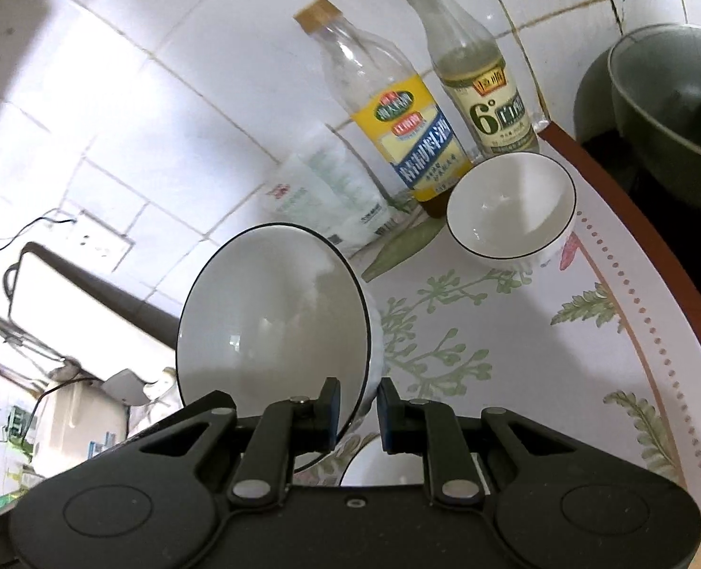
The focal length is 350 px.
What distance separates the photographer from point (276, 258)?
0.162 metres

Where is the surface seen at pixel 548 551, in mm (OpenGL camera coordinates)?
(29, -39, -35)

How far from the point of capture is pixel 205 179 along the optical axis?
1.267 ft

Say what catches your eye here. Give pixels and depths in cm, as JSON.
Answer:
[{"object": "like white bowl", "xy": [271, 325], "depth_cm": 17.4}]

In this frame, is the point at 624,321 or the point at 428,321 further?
the point at 428,321

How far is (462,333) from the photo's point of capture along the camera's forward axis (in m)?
0.309

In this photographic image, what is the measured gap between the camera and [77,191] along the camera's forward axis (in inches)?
13.73

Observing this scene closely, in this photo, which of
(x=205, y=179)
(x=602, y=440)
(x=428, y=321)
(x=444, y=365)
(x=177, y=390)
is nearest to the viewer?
(x=602, y=440)

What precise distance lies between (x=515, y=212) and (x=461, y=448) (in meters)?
0.303

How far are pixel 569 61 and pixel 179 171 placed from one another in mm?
479

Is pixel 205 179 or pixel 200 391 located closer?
pixel 200 391

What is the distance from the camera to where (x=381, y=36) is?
0.926 feet

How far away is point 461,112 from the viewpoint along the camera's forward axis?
322 mm

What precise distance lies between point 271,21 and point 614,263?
380 mm

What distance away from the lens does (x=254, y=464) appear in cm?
6.1

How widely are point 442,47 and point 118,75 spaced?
32.2 cm

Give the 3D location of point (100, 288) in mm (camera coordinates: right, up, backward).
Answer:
(-406, 0, -470)

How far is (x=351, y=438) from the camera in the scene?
32.2 cm
